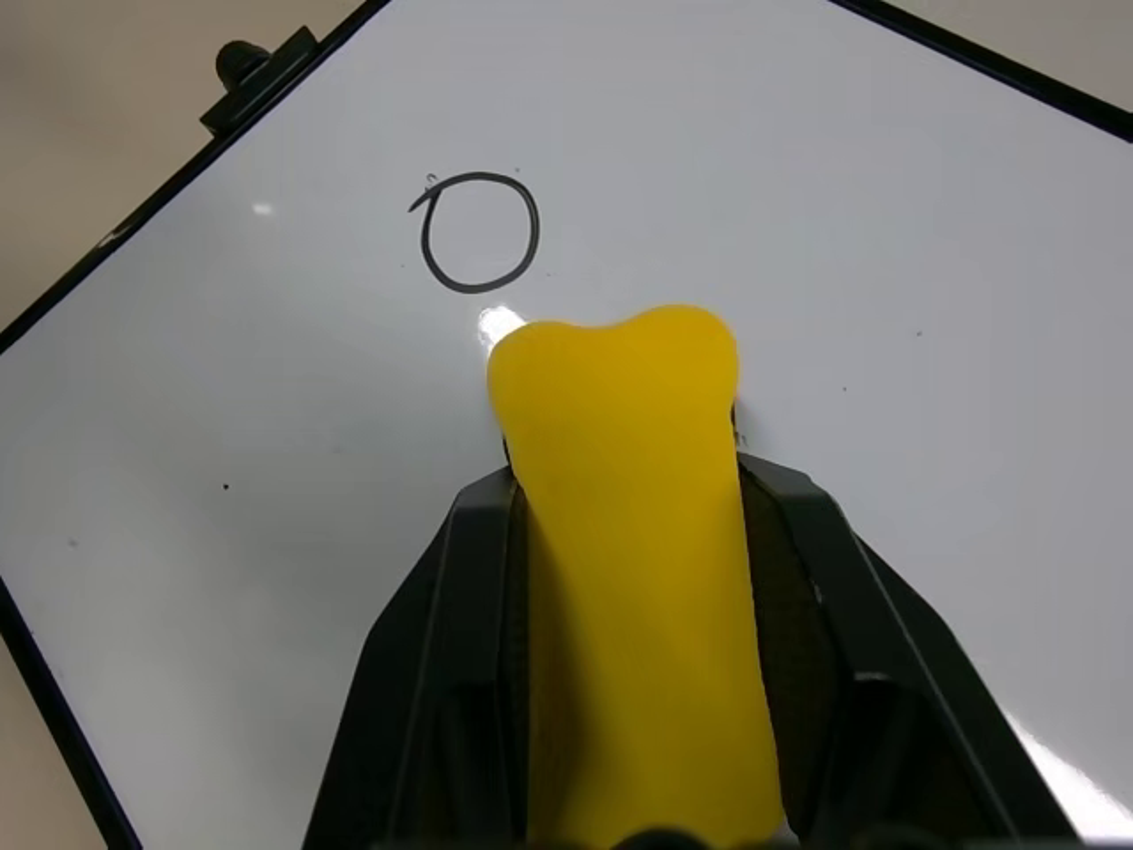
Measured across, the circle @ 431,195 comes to 2.3 cm.
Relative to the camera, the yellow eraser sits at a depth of 8.2 cm.
